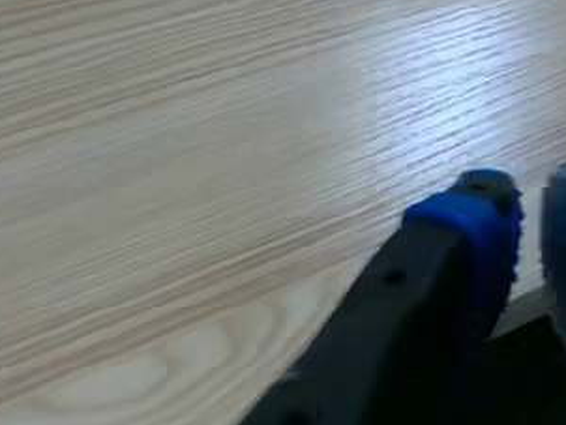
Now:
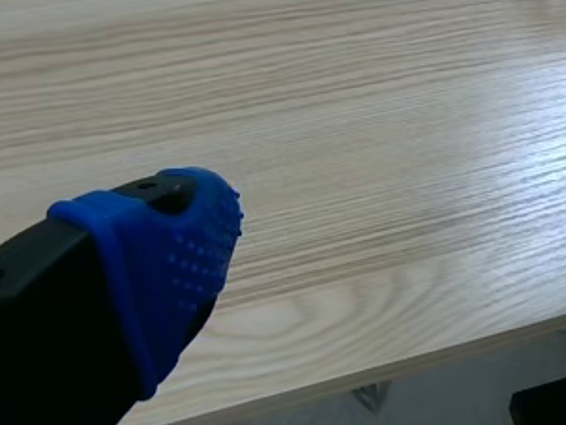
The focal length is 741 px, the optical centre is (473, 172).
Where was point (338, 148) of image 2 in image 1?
[185, 156]
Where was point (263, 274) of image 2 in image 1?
[113, 324]
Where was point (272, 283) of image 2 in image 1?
[124, 335]
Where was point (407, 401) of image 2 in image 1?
hidden
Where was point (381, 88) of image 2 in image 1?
[228, 76]
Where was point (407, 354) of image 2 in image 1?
hidden
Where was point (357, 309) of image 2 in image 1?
[232, 351]
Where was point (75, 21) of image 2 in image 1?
out of view
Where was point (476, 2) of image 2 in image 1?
out of view
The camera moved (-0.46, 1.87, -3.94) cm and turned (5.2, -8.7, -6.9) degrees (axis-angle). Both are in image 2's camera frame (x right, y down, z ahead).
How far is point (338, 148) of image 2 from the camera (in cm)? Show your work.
Match in image 1: (185, 156)
Lens distortion: small
Corrected for the turn = (185, 156) rotated by (-5.2, 8.7, 6.9) degrees = (308, 196)
Shift in y = 196 - 148 = 48 px
Pixels from centre = 196 - 172 = 24 px
Depth = (focal length × move down - pixels from centre × move ahead) / shift = (741 × 1.87 - 24 × (-3.94)) / 48 = (1385.67 - (-94.56)) / 48 = 1480.23 / 48 = 30.8 cm
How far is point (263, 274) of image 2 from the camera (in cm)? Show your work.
Match in image 1: (113, 324)
Lens distortion: small
Corrected for the turn = (113, 324) rotated by (-5.2, 8.7, 6.9) degrees = (219, 348)
Shift in y = 348 - 274 = 74 px
Pixels from centre = 348 - 172 = 176 px
Depth = (focal length × move down - pixels from centre × move ahead) / shift = (741 × 1.87 - 176 × (-3.94)) / 74 = (1385.67 - (-693.44)) / 74 = 2079.11 / 74 = 28.1 cm
